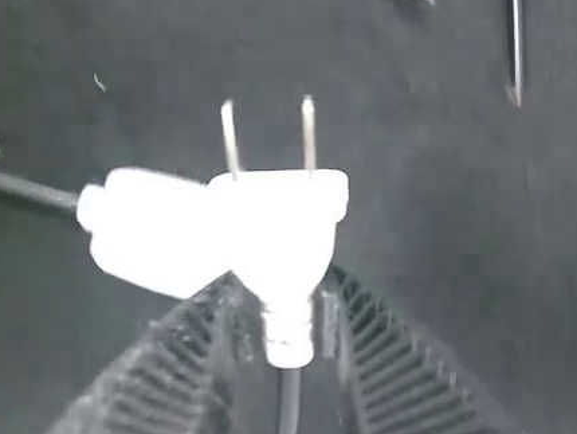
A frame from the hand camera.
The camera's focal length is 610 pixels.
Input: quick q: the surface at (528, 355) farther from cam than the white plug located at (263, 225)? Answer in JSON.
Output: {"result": true}
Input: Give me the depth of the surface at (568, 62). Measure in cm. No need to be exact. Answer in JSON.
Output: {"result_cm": 19}
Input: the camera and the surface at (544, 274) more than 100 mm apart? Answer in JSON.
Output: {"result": true}
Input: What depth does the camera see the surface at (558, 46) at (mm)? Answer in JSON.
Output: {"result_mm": 185}
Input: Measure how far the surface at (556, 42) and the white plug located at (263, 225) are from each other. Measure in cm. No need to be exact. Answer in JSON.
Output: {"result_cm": 12}
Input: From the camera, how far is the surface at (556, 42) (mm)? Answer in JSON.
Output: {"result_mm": 185}
